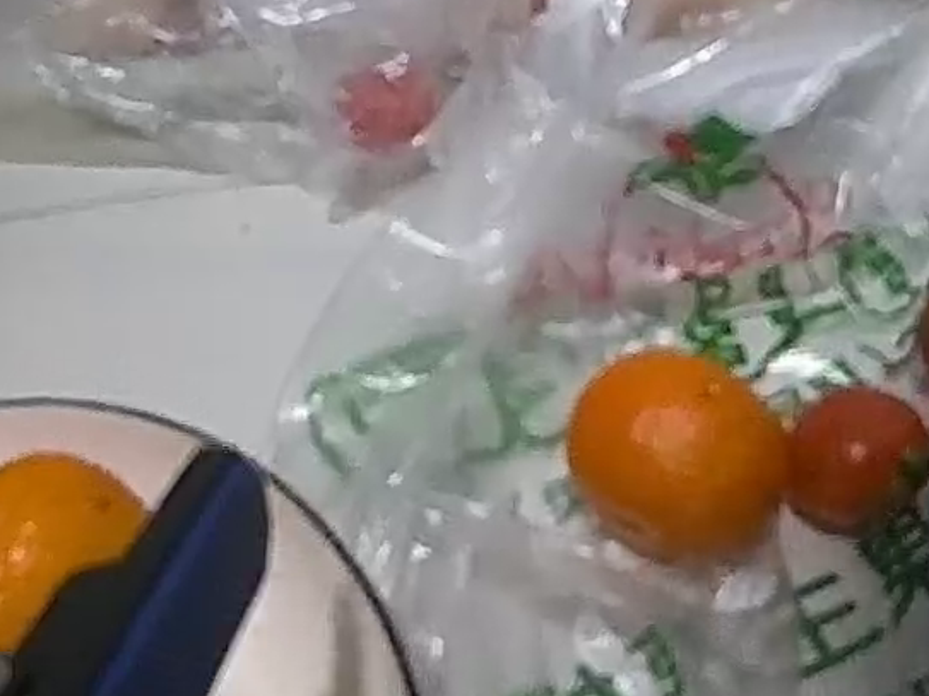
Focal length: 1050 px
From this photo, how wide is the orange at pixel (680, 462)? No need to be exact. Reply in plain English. The real-world width of the orange at pixel (680, 462) is close to 4 cm.
